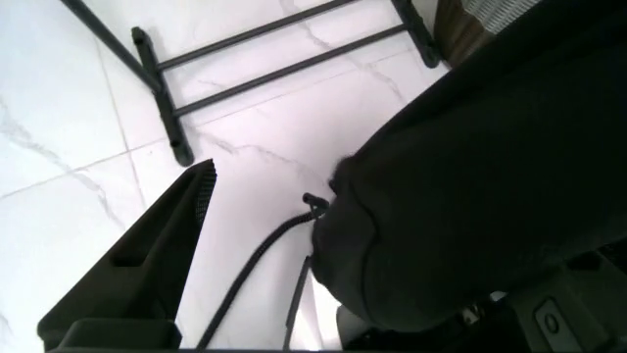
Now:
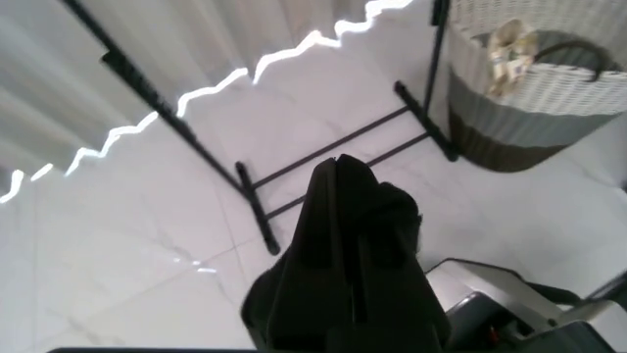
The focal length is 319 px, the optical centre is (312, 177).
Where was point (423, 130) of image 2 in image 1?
[400, 21]
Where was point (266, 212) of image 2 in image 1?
[177, 106]
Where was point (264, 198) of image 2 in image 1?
[174, 86]
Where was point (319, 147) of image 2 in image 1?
[261, 23]
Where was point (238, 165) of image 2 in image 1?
[136, 32]
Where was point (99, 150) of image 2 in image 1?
out of view
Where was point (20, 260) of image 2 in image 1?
out of view
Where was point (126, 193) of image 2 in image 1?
out of view
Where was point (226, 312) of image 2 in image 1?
[113, 237]
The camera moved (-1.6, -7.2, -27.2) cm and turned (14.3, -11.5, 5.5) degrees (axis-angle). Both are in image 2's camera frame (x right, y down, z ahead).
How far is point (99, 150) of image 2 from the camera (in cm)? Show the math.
In image 1: out of view, so can't triangulate
Estimated depth ≈ 140.3 cm
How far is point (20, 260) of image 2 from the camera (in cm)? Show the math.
In image 1: out of view, so can't triangulate
Estimated depth ≈ 124.2 cm
